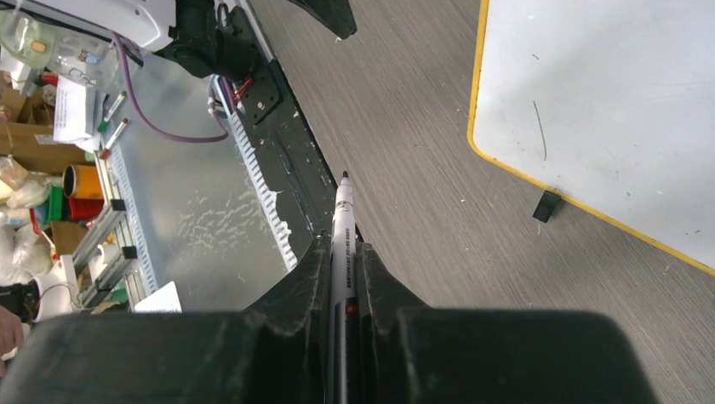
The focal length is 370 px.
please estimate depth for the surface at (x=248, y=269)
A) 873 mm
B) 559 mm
B) 559 mm
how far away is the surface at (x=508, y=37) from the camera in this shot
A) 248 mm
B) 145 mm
A) 248 mm
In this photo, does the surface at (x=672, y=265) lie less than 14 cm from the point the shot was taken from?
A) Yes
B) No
B) No
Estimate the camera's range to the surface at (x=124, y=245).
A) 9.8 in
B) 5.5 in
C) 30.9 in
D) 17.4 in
C) 30.9 in
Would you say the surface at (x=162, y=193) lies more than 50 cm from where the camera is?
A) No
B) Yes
B) Yes
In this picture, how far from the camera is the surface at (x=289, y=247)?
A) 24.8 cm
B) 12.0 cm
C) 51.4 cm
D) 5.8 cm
C) 51.4 cm
